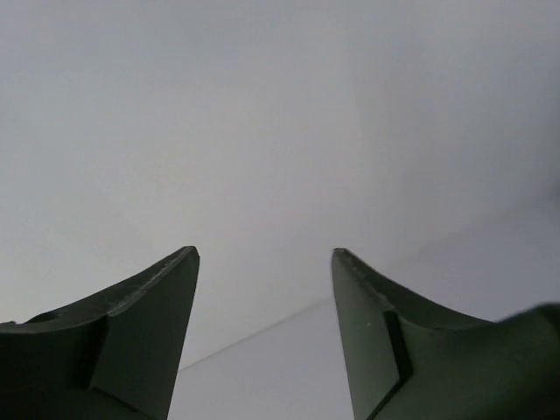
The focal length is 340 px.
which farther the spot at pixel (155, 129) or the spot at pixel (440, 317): spot at pixel (155, 129)
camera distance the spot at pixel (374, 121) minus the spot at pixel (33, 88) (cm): 9.9
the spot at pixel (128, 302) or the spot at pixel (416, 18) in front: spot at pixel (128, 302)
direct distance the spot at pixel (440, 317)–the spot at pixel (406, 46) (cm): 31.4
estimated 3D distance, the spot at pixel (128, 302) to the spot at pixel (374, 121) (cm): 33.3
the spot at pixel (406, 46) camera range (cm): 31.6
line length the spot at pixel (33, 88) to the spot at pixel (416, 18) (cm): 32.4
